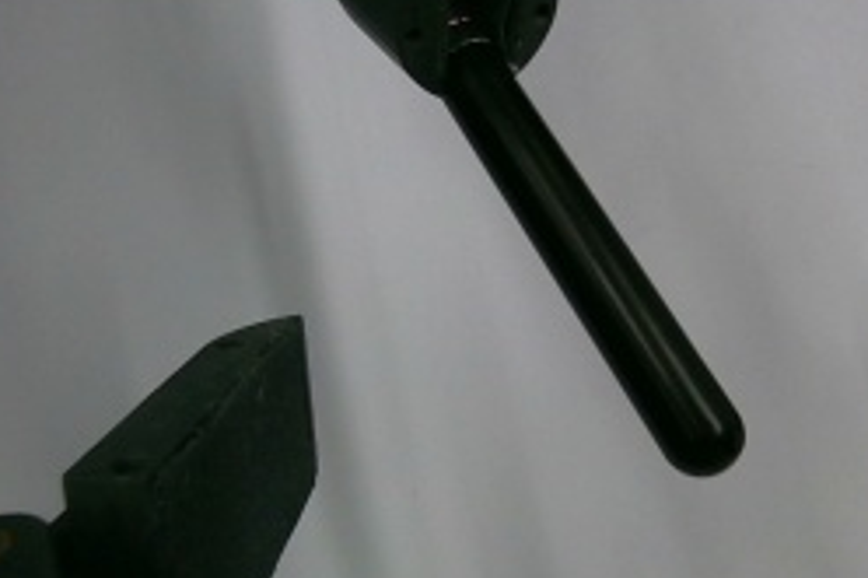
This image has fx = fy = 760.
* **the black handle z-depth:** 4.1 inches
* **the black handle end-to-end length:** 3.0 inches
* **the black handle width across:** 0.4 inches
